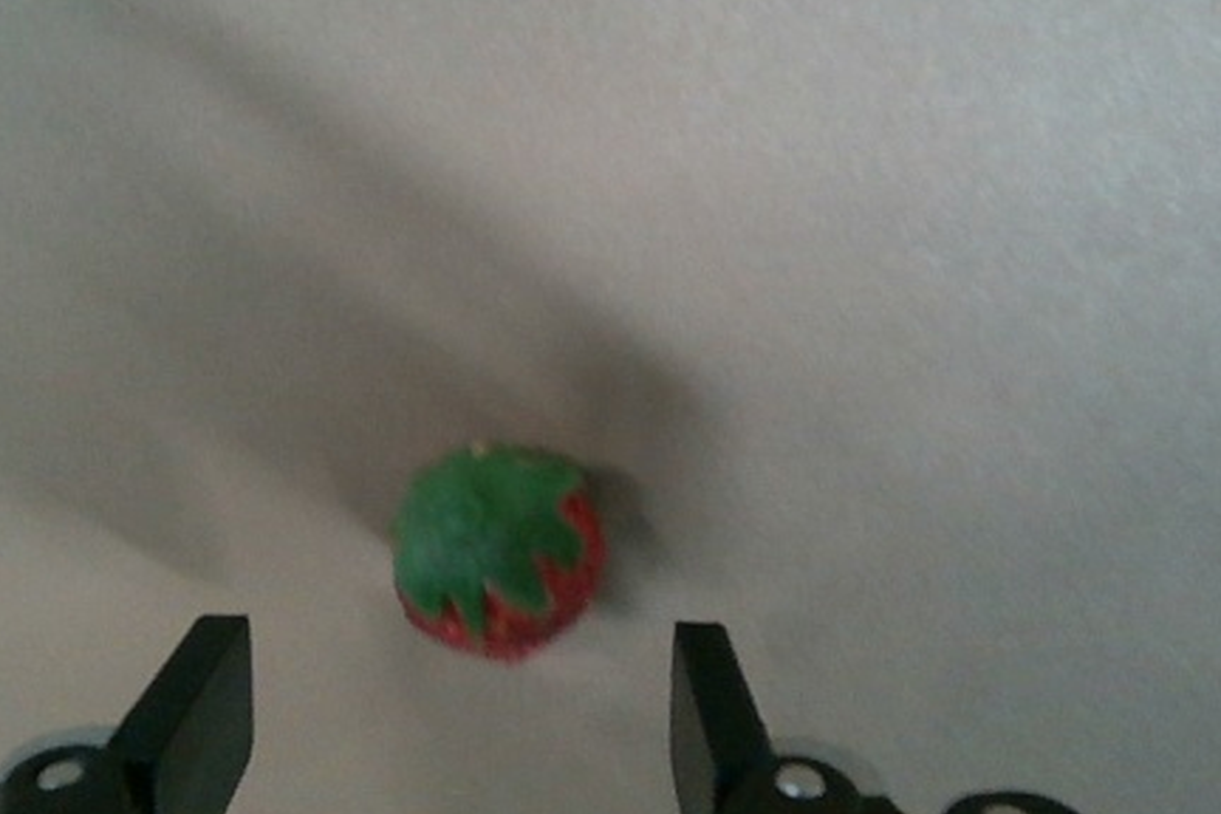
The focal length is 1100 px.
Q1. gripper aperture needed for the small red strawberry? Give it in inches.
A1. 1.2 in

